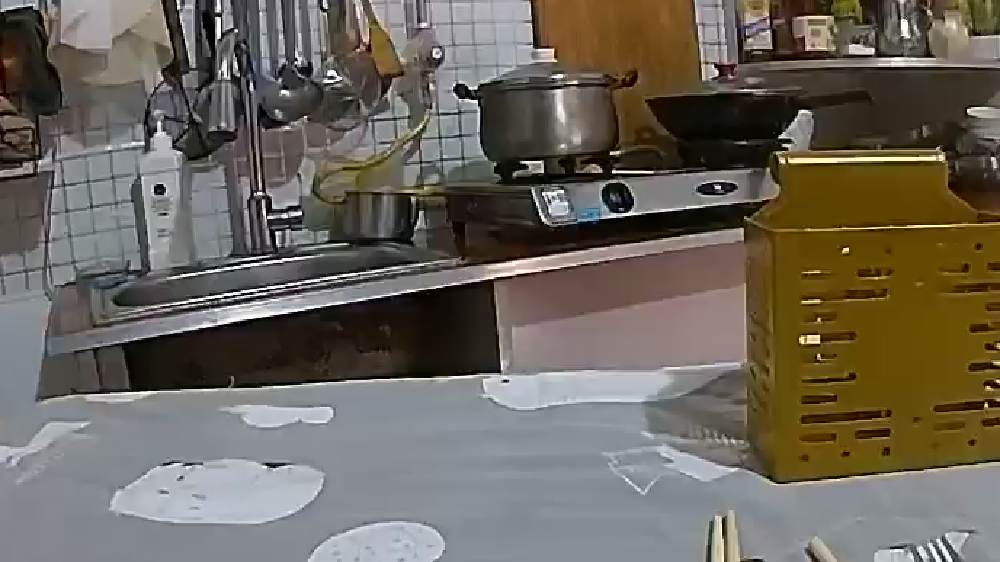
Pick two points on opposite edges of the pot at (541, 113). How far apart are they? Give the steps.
True span ≈ 16.6 cm
Opposite edges: (545, 64), (545, 161)
Span in pixels = 161 - 64 = 97 px
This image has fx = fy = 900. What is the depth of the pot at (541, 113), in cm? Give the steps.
Distance = focal length · true span / span in pixels = 900 · 16.6 / 97 = 154.0 cm
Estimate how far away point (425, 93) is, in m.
1.694
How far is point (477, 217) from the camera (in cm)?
153.0
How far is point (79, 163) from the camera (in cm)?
145.4
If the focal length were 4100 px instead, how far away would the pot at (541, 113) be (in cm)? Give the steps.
Distance = focal length · true span / span in pixels = 4100 · 16.6 / 97 = 701.6 cm
